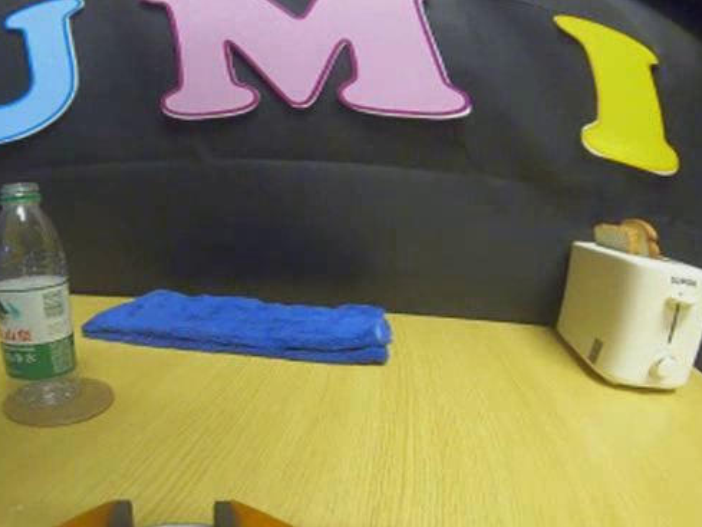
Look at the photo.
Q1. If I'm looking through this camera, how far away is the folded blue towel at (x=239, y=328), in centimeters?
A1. Approx. 48.1 cm.

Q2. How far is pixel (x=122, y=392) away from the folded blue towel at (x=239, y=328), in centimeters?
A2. Approx. 16.4 cm.

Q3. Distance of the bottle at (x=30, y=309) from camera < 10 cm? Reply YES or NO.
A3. NO.

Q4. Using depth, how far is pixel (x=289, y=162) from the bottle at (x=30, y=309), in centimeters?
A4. Approx. 37.5 cm.

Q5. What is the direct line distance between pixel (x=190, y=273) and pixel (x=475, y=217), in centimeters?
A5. Approx. 39.8 cm.

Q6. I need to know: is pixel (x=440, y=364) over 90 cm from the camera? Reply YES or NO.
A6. NO.

